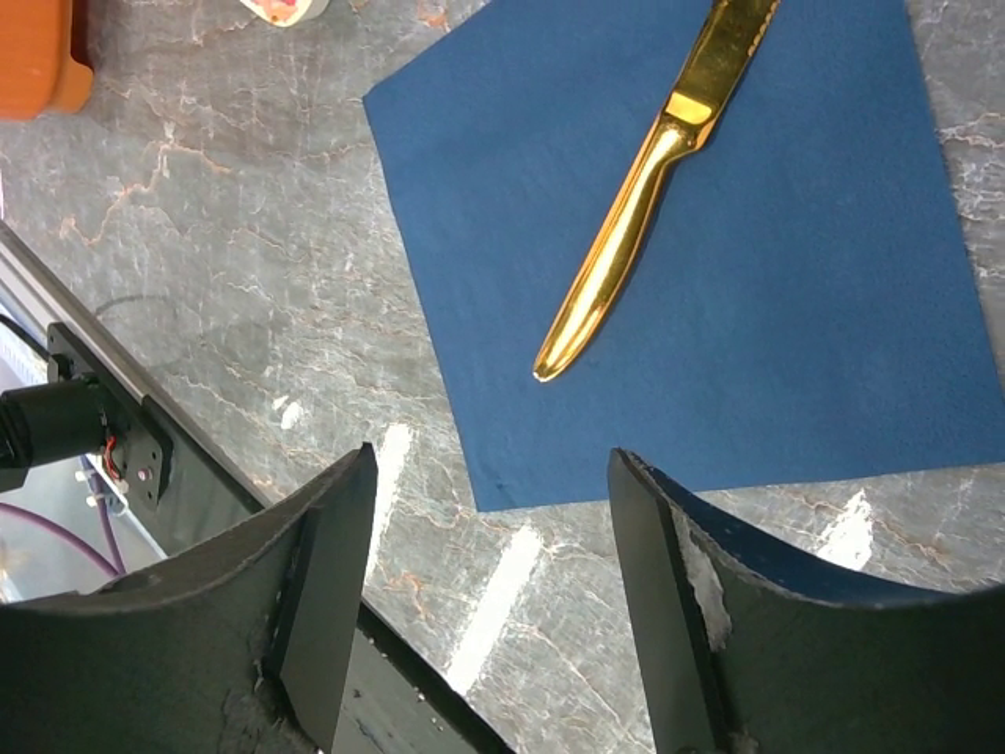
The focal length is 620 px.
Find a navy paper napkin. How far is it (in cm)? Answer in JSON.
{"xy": [793, 336], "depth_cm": 19.8}
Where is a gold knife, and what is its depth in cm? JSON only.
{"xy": [734, 27], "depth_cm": 18.8}
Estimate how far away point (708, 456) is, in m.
0.22
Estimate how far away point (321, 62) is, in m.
0.30
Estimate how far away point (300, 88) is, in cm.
31.0
